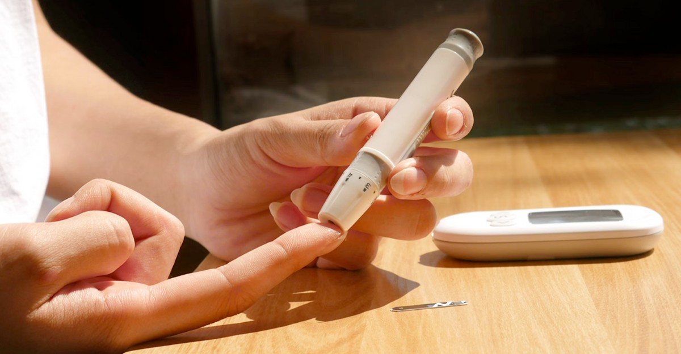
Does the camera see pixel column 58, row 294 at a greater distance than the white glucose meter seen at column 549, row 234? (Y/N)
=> N.
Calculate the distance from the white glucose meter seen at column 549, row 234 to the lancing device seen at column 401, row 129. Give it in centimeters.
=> 8.4cm.
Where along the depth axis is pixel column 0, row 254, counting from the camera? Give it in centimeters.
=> 36.1cm.
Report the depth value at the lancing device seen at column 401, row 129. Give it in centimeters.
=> 42.1cm.
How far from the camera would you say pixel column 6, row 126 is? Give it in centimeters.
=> 53.0cm.
